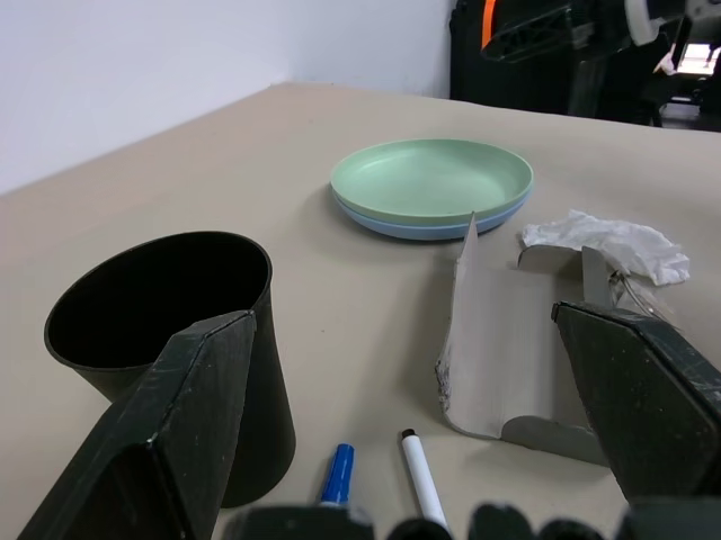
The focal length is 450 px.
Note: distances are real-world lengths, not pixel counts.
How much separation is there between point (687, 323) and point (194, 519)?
31.8 cm

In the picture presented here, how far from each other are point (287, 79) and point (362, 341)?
2.382ft

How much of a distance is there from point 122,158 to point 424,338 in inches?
19.22

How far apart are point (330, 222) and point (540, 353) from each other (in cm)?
22.4

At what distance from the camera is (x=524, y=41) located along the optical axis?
13.37 inches

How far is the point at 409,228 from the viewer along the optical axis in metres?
0.36

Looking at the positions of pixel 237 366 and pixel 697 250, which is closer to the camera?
pixel 237 366

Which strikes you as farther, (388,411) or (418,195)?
(418,195)

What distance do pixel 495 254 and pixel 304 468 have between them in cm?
21.6

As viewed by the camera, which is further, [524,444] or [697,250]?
[697,250]

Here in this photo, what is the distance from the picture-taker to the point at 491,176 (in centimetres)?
44.8

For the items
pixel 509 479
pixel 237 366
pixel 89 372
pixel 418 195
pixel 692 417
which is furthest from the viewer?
pixel 418 195

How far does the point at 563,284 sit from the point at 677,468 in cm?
25.6

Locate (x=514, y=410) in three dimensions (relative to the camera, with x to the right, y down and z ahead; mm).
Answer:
(81, 73, 233)

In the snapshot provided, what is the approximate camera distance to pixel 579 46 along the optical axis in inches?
12.44

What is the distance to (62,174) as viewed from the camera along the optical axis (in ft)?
1.77

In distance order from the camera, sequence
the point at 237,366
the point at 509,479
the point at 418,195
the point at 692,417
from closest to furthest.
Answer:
1. the point at 692,417
2. the point at 237,366
3. the point at 509,479
4. the point at 418,195

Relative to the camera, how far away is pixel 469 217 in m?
0.35

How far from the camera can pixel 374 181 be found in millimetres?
455

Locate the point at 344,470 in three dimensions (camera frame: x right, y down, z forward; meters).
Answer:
(-0.008, 0.094, 0.211)

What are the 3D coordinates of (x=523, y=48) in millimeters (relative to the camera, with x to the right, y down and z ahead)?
(128, -177, 345)

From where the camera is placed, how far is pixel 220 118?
67.0 cm

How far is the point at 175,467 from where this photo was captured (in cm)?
6.1
